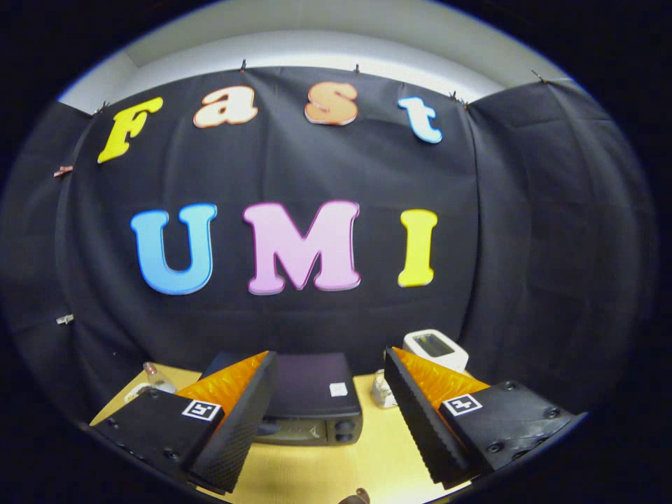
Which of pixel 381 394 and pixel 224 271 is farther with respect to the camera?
pixel 224 271

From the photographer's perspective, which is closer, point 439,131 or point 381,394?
point 381,394

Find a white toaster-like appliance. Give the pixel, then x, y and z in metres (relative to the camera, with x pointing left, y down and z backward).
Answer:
[435,348], at (-0.257, 0.280, -0.502)

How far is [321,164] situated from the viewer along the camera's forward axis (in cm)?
71.1

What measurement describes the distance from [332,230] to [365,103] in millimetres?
608

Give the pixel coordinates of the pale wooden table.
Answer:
(366, 454)

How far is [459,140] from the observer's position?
2.674ft

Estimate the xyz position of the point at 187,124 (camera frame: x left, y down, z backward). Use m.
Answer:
(0.552, -0.560, -0.594)

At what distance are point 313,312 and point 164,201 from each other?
2.266 ft

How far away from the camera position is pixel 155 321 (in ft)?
2.07

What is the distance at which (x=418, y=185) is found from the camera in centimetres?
78.5

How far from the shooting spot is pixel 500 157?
0.75m

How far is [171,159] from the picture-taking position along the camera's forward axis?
1.967 ft

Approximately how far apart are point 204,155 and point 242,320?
0.67 meters

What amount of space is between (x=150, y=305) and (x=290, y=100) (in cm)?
101.7

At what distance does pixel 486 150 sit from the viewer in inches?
31.45

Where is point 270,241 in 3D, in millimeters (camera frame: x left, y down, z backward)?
(204, -38, -697)

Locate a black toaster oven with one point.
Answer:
(313, 402)

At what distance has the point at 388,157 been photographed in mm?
754

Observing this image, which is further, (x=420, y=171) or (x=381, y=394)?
(x=420, y=171)

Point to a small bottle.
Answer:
(156, 376)
